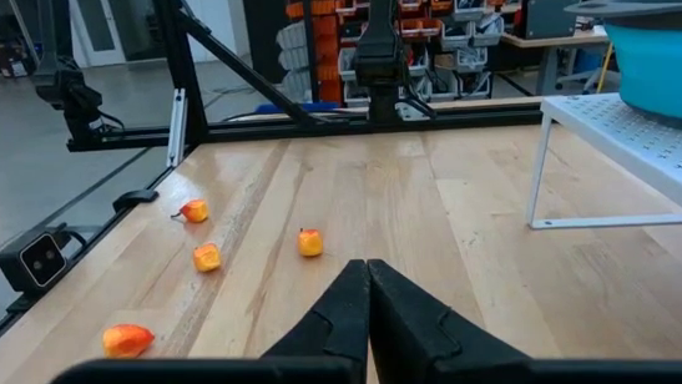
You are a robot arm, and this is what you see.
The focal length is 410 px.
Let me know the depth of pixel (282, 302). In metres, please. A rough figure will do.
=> 0.36 metres
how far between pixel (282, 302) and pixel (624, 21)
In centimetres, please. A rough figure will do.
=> 33 centimetres
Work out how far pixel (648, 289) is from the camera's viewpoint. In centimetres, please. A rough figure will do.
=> 34 centimetres
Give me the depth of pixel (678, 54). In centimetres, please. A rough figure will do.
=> 26 centimetres
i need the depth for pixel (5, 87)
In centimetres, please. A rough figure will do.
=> 515 centimetres
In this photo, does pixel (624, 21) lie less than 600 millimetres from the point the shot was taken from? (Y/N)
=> Y
